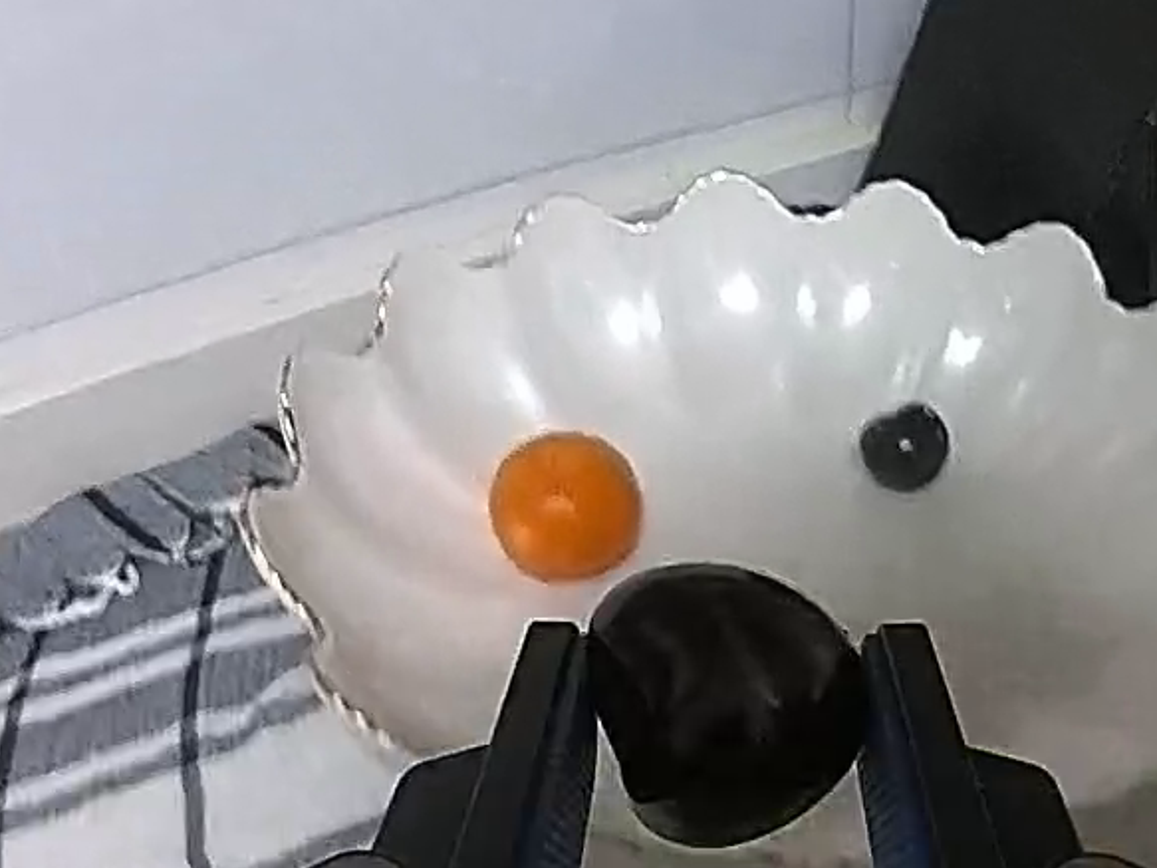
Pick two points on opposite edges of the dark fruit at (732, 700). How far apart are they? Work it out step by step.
Real size: about 2.8 cm
Edge pixels: (684, 566), (779, 828)
Size in pixels = sqrt((779 - 684)^2 + (828 - 566)^2) = 279 px
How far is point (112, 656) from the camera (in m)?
0.33
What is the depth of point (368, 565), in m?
0.32
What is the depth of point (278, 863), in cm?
27.3
